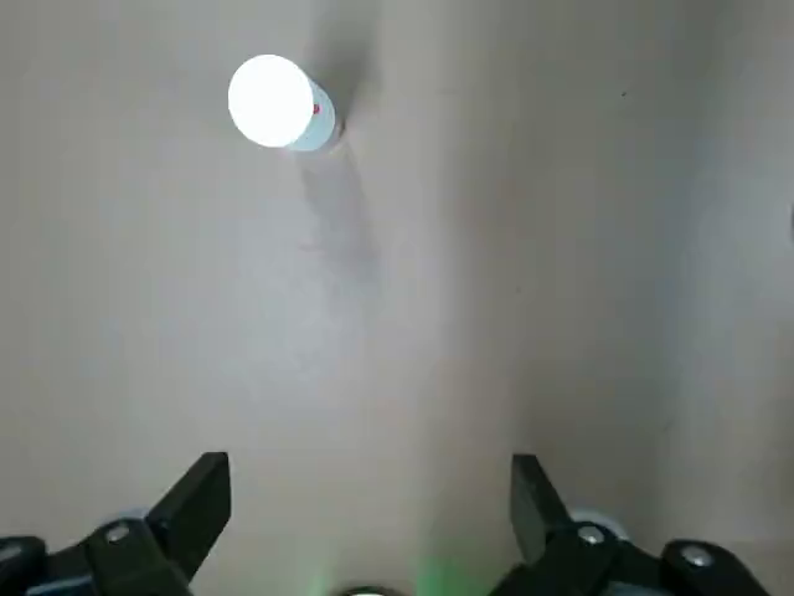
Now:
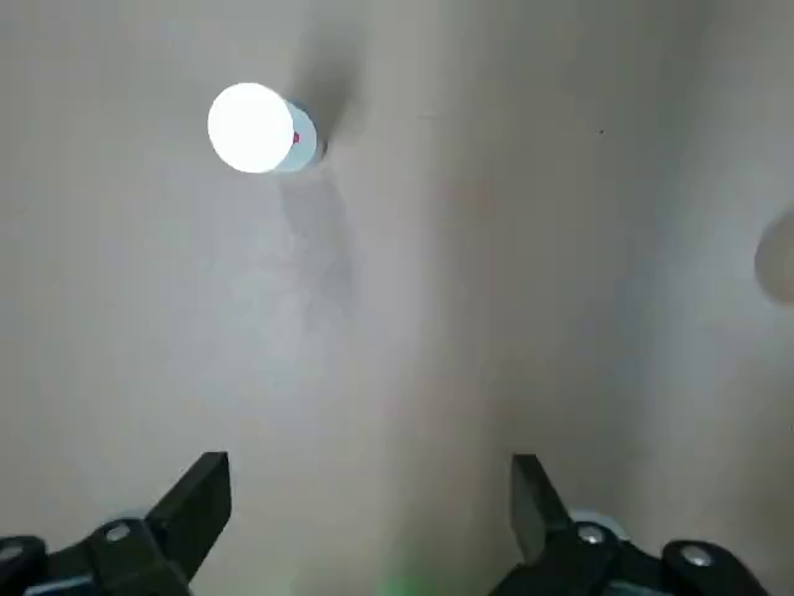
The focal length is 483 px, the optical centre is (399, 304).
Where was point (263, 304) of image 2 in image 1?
[282, 287]
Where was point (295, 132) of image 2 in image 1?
[315, 103]
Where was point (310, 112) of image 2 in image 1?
[327, 90]
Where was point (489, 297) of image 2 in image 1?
[508, 277]
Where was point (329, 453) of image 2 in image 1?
[349, 437]
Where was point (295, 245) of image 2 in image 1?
[313, 227]
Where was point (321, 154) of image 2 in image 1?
[339, 134]
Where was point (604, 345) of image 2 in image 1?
[626, 325]
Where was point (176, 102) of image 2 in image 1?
[194, 85]
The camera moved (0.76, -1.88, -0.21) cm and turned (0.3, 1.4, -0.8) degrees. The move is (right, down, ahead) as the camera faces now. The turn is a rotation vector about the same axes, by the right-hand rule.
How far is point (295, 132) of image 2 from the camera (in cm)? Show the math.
Same point in image 1: (315, 103)
Lens distortion: small
Corrected for the turn = (315, 103) rotated by (-0.3, -1.4, 0.8) degrees = (306, 104)
Disparity in y = 104 - 132 = -28 px
Pixels from centre = 104 - 304 = -200 px
Depth = (focal length * move down - pixels from centre * move ahead) / disparity = (483 * (-1.88) - (-200) * (-0.21)) / (-28) = (-908.04 - 42) / (-28) = -950.04 / (-28) = 33.9 cm
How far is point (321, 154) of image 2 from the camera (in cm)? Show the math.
Same point in image 1: (339, 134)
Lens distortion: small
Corrected for the turn = (339, 134) rotated by (-0.3, -1.4, 0.8) degrees = (329, 135)
Disparity in y = 135 - 154 = -19 px
Pixels from centre = 135 - 304 = -169 px
Depth = (focal length * move down - pixels from centre * move ahead) / disparity = (483 * (-1.88) - (-169) * (-0.21)) / (-19) = (-908.04 - 35.49) / (-19) = -943.53 / (-19) = 49.7 cm
